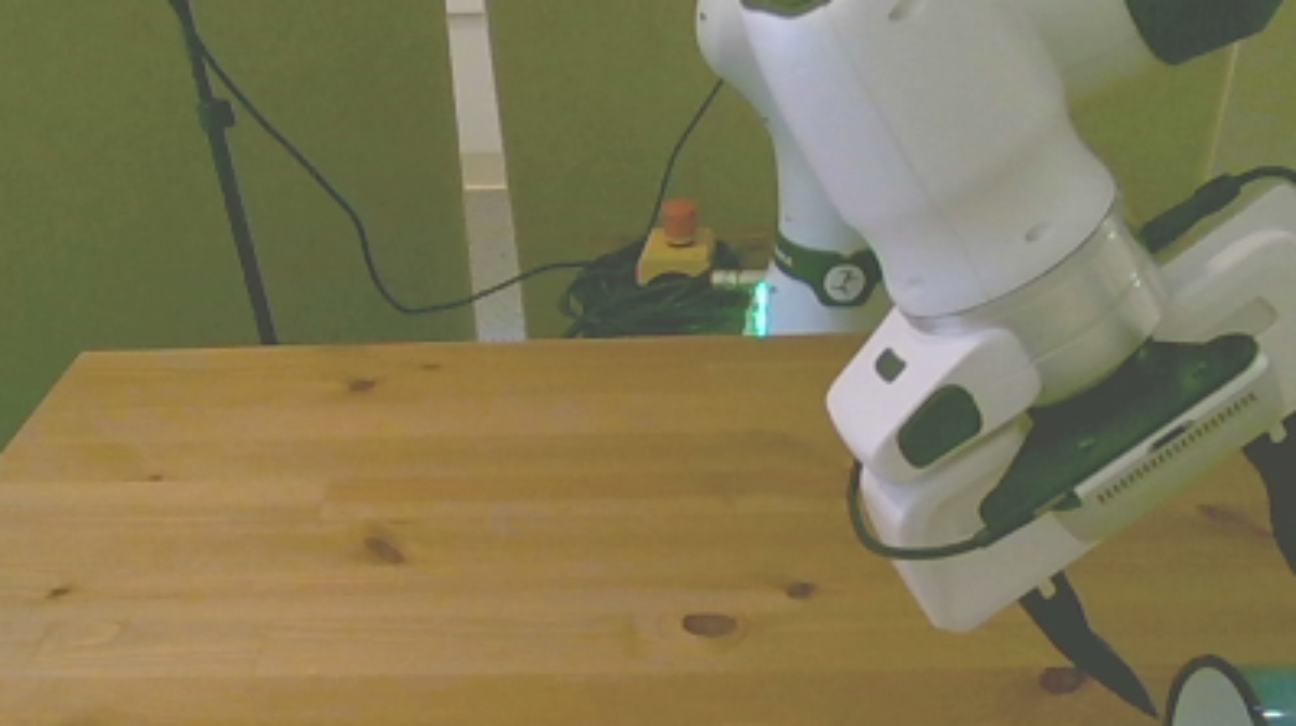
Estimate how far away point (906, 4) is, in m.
0.389
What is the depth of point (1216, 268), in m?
0.463
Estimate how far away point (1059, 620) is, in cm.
51.7
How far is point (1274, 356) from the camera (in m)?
0.480
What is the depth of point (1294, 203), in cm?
47.4
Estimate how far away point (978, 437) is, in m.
0.455
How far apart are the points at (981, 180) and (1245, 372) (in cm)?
14.9
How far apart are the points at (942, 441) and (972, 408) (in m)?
0.016
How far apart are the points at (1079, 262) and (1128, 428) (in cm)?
8.6
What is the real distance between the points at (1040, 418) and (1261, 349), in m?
0.089
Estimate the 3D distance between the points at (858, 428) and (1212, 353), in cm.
13.6
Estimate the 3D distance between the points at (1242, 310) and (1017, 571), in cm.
12.7
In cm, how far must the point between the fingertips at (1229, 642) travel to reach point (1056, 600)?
9.5
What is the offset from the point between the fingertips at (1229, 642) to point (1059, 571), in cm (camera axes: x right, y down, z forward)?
-8.6, -3.5, -4.0
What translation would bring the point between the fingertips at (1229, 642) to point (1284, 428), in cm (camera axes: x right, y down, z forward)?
0.0, -9.2, -4.9
